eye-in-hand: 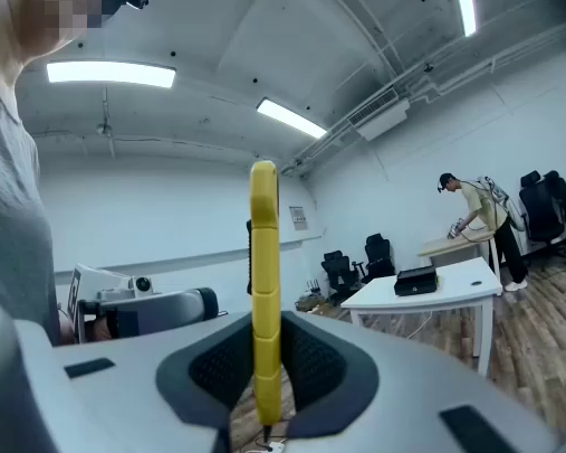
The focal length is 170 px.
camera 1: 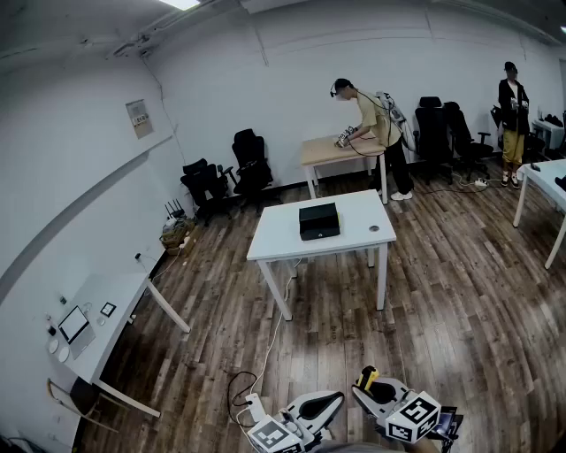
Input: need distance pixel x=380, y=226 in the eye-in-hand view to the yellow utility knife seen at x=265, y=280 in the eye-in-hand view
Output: 3.33 m.
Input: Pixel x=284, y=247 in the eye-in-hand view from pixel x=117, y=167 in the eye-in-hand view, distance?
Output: 3.05 m.
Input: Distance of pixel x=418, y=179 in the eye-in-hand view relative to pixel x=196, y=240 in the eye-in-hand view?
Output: 3.55 m.
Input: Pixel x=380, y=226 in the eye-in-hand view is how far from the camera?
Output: 2.90 m.
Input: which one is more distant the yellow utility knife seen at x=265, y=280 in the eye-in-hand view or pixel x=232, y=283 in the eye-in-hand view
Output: Pixel x=232, y=283 in the eye-in-hand view.
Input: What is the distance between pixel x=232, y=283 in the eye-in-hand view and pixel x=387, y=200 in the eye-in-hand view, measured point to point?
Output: 2.94 m.
